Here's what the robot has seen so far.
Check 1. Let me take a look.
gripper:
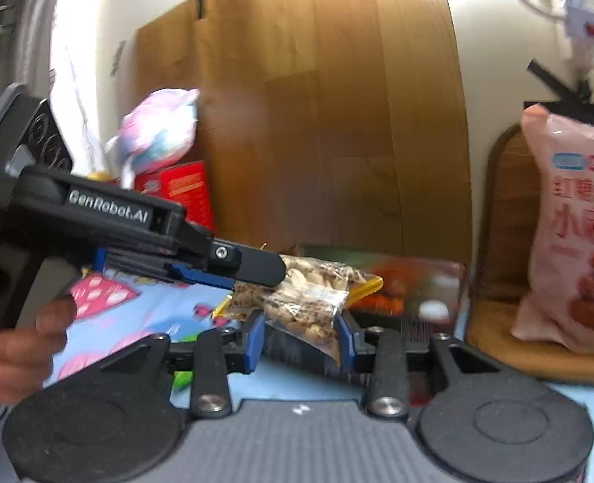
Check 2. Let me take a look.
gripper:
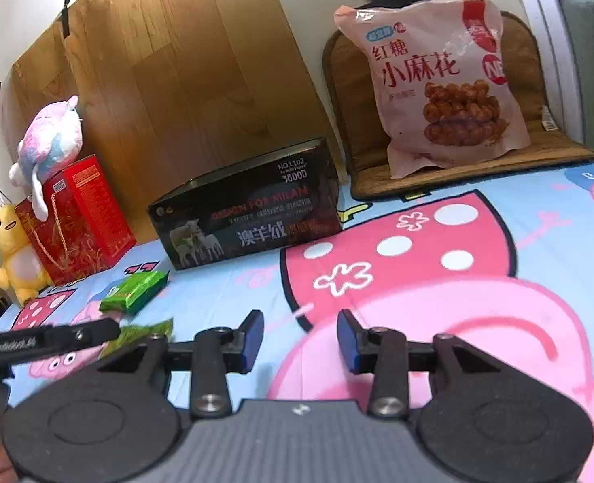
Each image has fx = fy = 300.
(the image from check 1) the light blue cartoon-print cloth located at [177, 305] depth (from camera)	0.414 m
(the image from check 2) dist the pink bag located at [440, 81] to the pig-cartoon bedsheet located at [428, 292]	0.260 m
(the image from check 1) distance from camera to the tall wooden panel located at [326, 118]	0.354 m
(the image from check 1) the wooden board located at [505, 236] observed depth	0.291 m
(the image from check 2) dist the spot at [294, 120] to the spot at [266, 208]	0.208 m
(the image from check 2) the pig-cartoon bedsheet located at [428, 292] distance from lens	0.171 m
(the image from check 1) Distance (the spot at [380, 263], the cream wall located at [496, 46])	0.296 m
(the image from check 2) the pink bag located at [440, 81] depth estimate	0.286 m
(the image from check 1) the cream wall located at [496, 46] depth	0.234 m
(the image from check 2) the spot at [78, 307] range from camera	0.338 m
